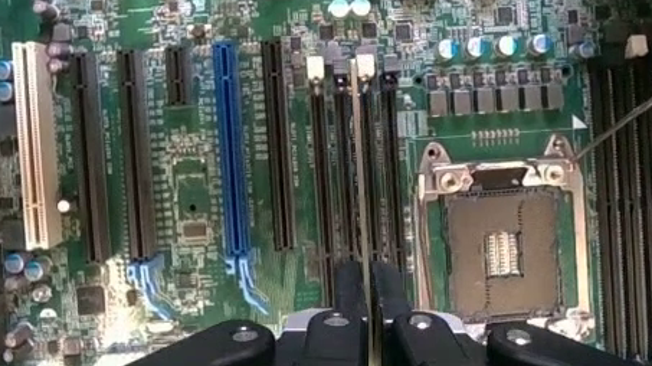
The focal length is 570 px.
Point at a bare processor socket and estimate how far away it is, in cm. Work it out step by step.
Location: (503, 247)
Endpoints: (450, 258), (557, 253)
Size in pixels = √((557 − 450)² + (258 − 253)²) = 107 px
Actual size ≈ 4.8 cm
Depth = focal length × actual size ÷ size in pixels = 570 × 4.8 ÷ 107 = 25.6 cm
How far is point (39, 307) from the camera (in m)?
0.248
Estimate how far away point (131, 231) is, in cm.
24.0
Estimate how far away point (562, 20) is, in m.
0.254
